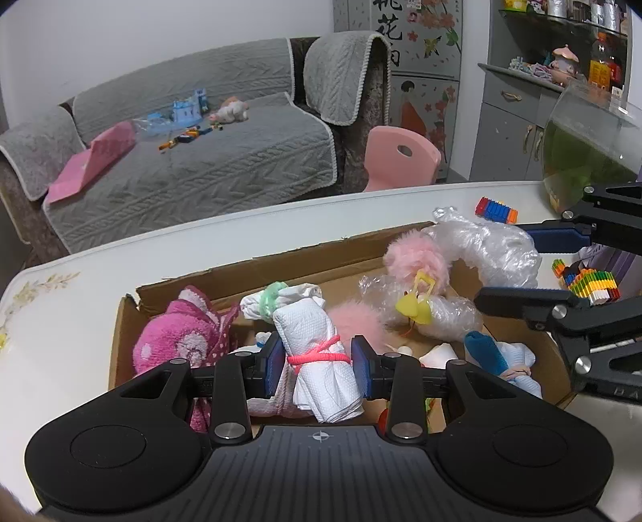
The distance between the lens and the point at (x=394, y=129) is 28.6 in.
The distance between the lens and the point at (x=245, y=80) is 46.4 in.
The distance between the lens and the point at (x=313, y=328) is 5.9 in.
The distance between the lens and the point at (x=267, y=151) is 36.6 in.
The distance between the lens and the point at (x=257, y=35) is 45.1 in.
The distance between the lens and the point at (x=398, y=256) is 10.0 in.
